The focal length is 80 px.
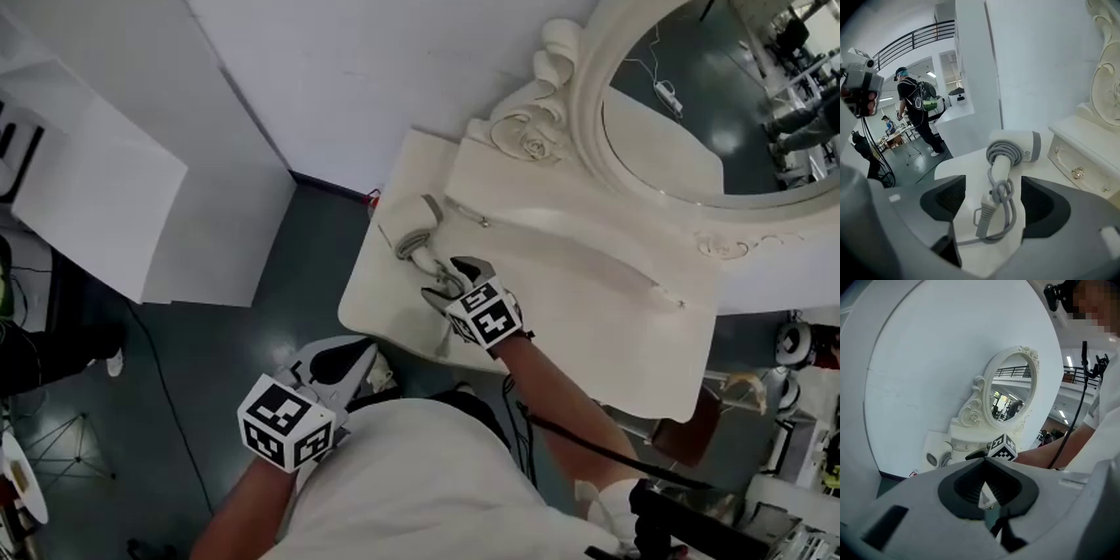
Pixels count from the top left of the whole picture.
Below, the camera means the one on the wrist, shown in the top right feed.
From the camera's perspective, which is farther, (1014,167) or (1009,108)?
(1009,108)

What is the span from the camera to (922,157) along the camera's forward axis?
1.828m

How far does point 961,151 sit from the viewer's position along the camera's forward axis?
0.879m

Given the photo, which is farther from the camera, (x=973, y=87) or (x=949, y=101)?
(x=949, y=101)

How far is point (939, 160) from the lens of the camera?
160.9 centimetres

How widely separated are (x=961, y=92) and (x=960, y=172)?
201.5 centimetres

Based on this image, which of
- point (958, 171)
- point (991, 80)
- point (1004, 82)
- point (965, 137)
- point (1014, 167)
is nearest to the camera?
point (1014, 167)

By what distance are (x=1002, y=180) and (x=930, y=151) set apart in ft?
7.474

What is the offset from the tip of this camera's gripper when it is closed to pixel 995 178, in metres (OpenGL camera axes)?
(0.012, -0.008, -0.014)

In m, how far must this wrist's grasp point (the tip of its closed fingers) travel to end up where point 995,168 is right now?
0.035

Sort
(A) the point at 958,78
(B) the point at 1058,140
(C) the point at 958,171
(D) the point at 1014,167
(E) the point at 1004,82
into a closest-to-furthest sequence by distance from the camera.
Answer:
(B) the point at 1058,140 → (D) the point at 1014,167 → (C) the point at 958,171 → (E) the point at 1004,82 → (A) the point at 958,78

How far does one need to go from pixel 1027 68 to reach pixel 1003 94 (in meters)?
0.330

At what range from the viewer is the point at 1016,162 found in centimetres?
15.9

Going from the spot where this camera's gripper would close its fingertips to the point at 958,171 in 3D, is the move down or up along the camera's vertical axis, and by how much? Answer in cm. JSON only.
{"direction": "down", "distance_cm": 2.9}

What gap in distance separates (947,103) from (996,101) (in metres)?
1.933

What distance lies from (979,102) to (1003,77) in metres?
0.278

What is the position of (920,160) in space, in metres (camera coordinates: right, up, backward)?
(-1.406, -0.482, -1.743)

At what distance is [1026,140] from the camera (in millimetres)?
149

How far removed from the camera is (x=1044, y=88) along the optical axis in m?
0.247

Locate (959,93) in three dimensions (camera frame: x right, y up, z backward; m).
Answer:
(-0.492, 1.071, -1.795)

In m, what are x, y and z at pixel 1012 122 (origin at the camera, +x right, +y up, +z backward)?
(0.255, 0.140, -0.622)

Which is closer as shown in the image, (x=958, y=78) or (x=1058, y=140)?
(x=1058, y=140)

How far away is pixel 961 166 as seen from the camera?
0.223m

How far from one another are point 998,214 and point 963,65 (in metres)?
0.810

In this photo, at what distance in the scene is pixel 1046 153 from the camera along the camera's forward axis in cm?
17.5

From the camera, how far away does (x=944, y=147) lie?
1.930 metres

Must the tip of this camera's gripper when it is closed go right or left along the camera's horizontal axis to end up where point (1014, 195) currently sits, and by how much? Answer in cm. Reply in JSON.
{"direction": "right", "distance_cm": 4.9}
